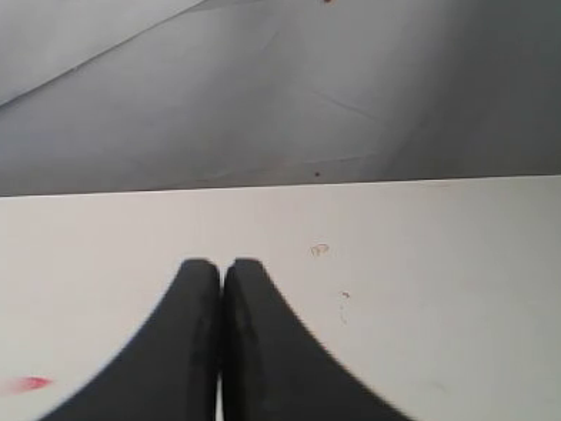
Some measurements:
the camera and pixel x=241, y=92 less than 72cm apart?
Answer: Nope.
Estimate how far from the lens pixel x=361, y=110 is. Round it.
Answer: 98cm.
How far is pixel x=503, y=401 from me, looking through this camera? Round it.
Answer: 44cm.
How much more remote from the camera is pixel x=394, y=33 than pixel x=32, y=308? Round it.
Answer: 40cm.
i need the depth for pixel x=441, y=390
Round it.
Answer: 45cm.
How far does the camera sit from pixel x=263, y=391? Round it.
Answer: 8cm.
